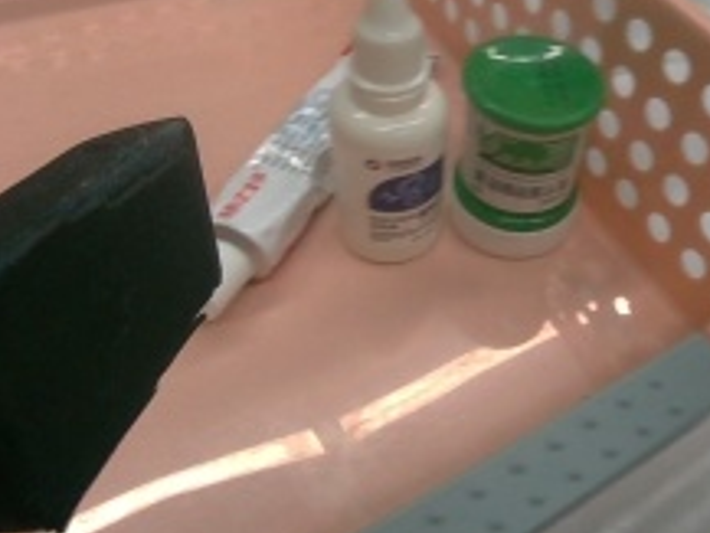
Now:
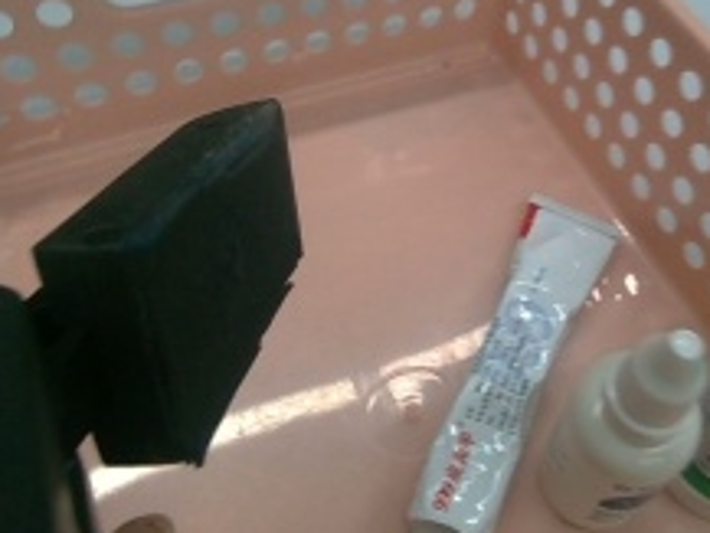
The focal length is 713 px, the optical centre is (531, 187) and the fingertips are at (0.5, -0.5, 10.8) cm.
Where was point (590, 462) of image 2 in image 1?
[346, 146]
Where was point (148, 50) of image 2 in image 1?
out of view
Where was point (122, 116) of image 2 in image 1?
out of view
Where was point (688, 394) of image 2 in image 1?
[404, 32]
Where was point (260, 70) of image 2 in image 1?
out of view
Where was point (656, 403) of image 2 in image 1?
[377, 49]
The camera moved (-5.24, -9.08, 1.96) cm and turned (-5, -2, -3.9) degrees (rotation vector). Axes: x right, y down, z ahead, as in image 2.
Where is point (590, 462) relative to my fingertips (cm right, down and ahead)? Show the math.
In image 1: (346, 146)
Lens distortion: small
Without the rotation = (346, 146) rotated by (5, 2, 3.9) degrees = (376, 72)
Disparity in y = 72 - 462 = -390 px
Pixels from centre = 72 - 187 = -115 px
Depth = (focal length * move down - pixels from centre * move ahead) / disparity = (713 * (-9.08) - (-115) * 1.96) / (-390) = (-6474.04 - (-225.4)) / (-390) = -6248.64 / (-390) = 16.0 cm
Right of the camera = (x - centre x) * depth / focal length = (590 - 531) * 16.0 / 713 = 1.3 cm
Down from the camera = (y - centre y) * depth / focal length = (462 - 187) * 16.0 / 713 = 6.2 cm
Offset = (right, down, depth) - fingertips = (1.3, 6.2, 16.0) - (0.5, -0.5, 10.8) = (0.8, 6.7, 5.2) cm
Between the fingers? no
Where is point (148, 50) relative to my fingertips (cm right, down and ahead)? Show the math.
In image 1: out of view, so can't triangulate
Depth by eye ≈ 22.6 cm
Right of the camera = (x - centre x) * depth / focal length = (148 - 531) * 22.6 / 713 = -12.1 cm
Down from the camera = (y - centre y) * depth / focal length = (50 - 187) * 22.6 / 713 = -4.3 cm
Offset = (right, down, depth) - fingertips = (-12.1, -4.3, 22.6) - (0.5, -0.5, 10.8) = (-12.6, -3.8, 11.8) cm
Between the fingers? no
